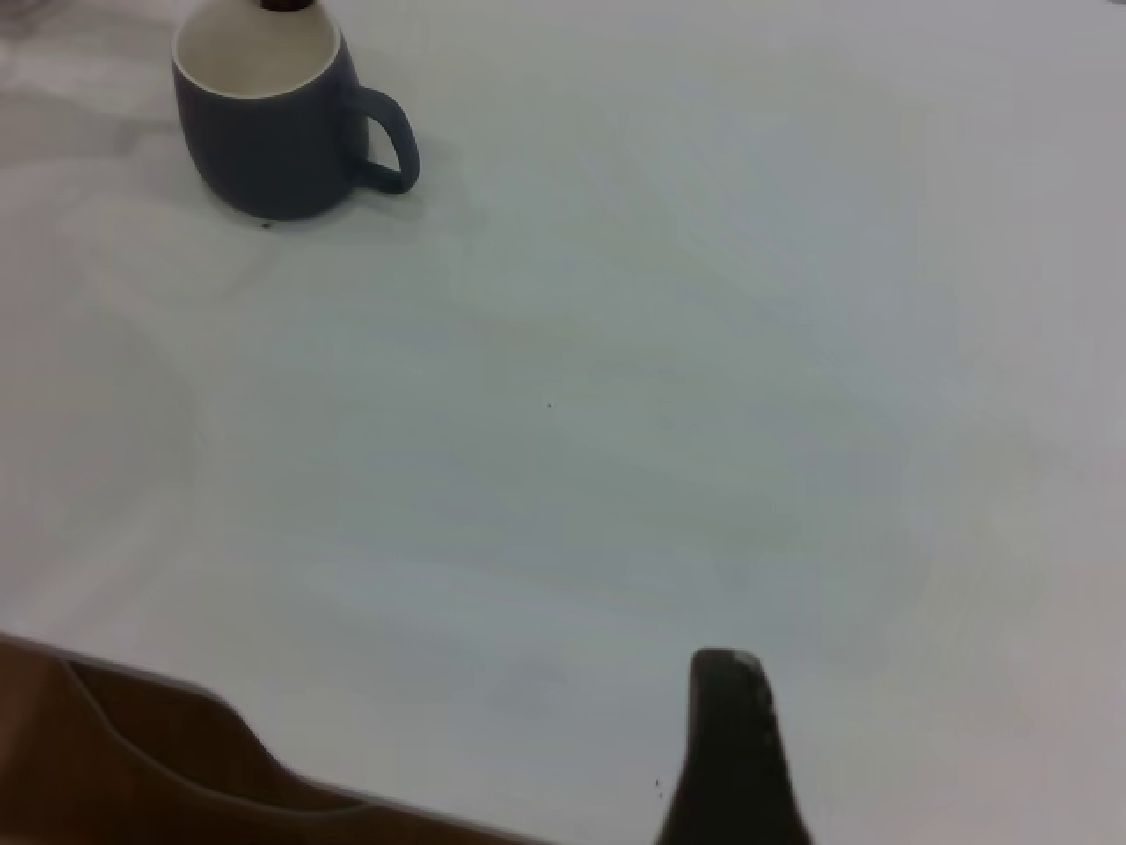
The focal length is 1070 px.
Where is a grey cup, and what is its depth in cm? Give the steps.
Position in the image: (275, 115)
Edge pixels: (184, 129), (357, 82)
Size in the image = sqrt((357 - 184)^2 + (129 - 82)^2) = 179 px
Actual size: about 8.9 cm
Depth = focal length * actual size / size in the image = 1070 * 8.9 / 179 = 53.2 cm
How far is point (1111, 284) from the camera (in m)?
0.577
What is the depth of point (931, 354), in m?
0.550
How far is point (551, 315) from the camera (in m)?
0.553
